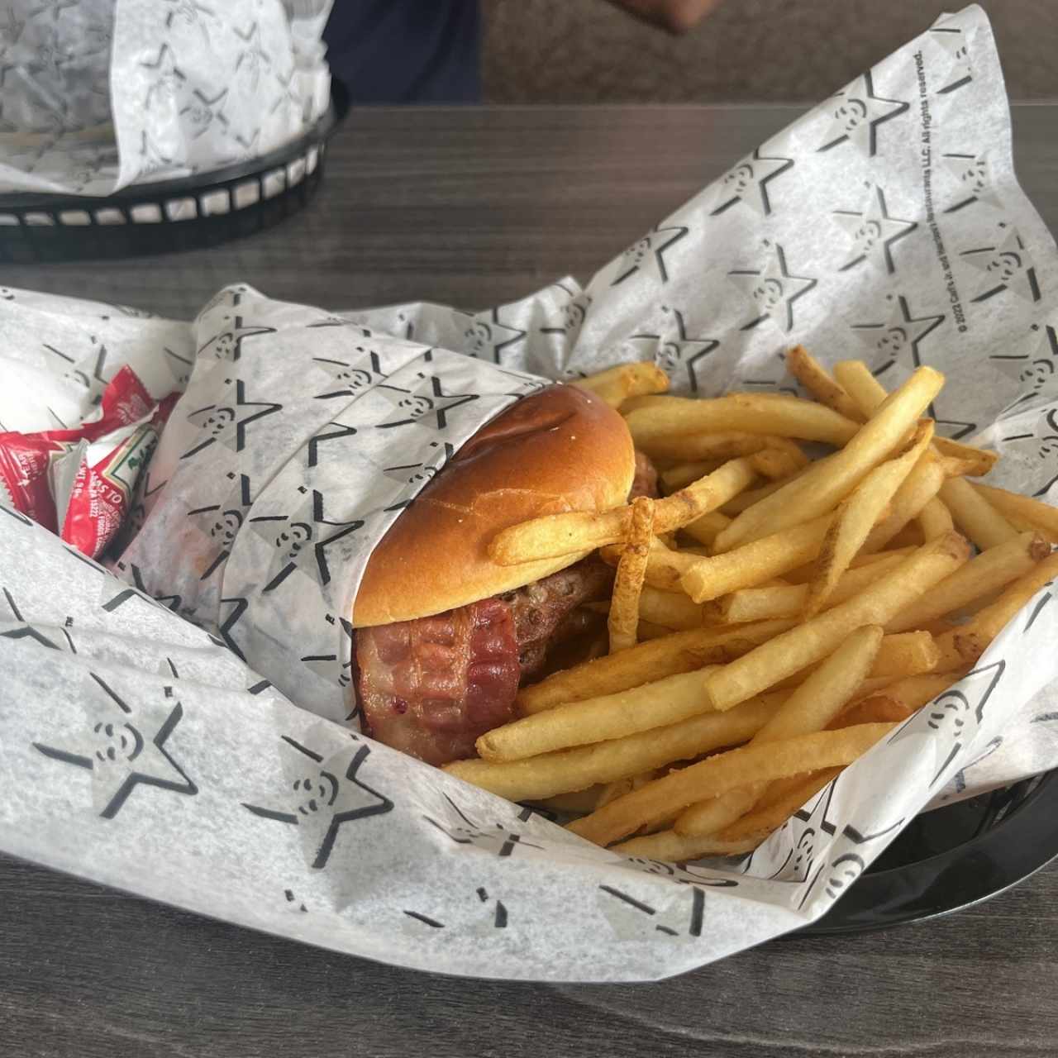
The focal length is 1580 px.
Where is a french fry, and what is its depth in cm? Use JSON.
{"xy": [619, 755], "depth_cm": 38.6}
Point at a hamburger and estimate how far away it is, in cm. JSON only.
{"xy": [476, 601], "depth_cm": 41.4}
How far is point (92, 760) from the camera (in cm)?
34.2
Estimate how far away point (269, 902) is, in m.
0.34
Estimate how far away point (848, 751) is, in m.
0.36
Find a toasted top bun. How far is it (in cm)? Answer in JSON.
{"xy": [494, 499], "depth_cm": 41.7}
